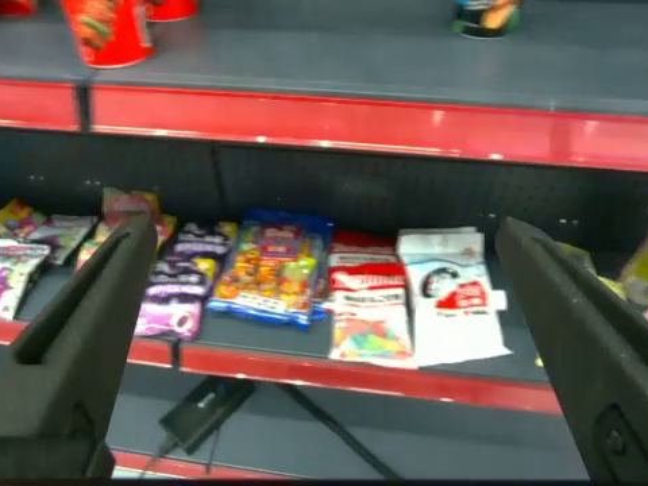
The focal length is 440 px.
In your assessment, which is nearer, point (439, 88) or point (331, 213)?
point (439, 88)

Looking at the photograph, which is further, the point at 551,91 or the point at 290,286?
the point at 290,286

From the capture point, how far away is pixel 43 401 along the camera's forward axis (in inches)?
2.59

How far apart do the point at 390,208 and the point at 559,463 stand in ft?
2.14

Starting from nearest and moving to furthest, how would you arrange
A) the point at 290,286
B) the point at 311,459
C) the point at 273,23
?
the point at 273,23
the point at 290,286
the point at 311,459

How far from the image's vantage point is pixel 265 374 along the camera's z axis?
2.145 ft

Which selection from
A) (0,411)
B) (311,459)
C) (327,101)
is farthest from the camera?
(311,459)

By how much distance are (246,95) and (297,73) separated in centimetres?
5.3

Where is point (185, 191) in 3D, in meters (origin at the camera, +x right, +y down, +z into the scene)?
(-0.255, -0.094, 0.802)

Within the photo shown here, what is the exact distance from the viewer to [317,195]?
2.587 feet

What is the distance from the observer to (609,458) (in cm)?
8.3

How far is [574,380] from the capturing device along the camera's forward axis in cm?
9.5

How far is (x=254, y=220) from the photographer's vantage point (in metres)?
0.79

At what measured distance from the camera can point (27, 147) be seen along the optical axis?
77.2cm

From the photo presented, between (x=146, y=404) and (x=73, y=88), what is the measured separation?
0.77 m

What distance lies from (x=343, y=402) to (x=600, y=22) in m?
0.81

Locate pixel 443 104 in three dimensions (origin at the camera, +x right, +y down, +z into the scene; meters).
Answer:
(0.093, -0.108, 0.357)

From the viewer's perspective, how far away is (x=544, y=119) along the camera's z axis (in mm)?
357

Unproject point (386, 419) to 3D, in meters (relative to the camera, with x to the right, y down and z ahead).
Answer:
(0.135, 0.386, 0.972)

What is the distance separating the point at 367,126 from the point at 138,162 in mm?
550

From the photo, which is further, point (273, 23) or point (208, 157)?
point (208, 157)

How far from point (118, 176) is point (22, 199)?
236mm

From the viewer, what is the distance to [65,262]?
751mm
